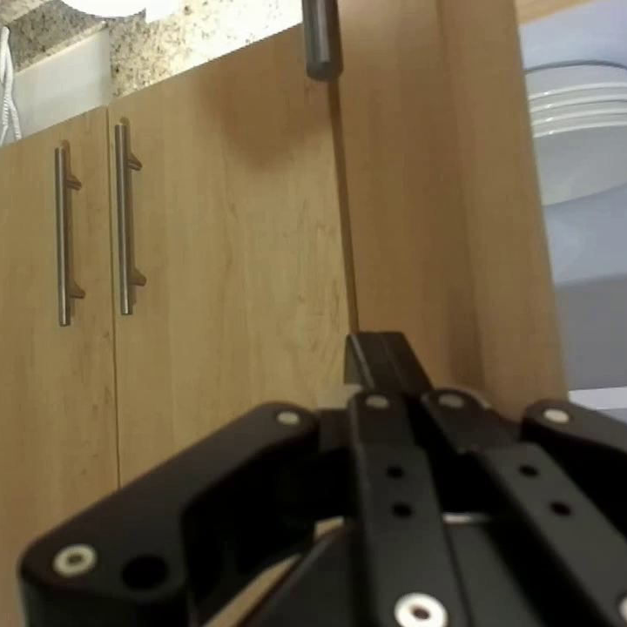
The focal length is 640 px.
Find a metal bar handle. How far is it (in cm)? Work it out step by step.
Pixel: (128, 164)
Edges: (126, 118), (133, 308)
Size in pixels = sqrt((133 - 126)^2 + (308 - 118)^2) = 190 px
Physical size: about 21.5 cm
Distance = focal length * physical size / size in pixels = 640 * 21.5 / 190 = 72.4 cm
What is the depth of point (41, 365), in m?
0.74
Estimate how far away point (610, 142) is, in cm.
56.1
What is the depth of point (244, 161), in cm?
61.9
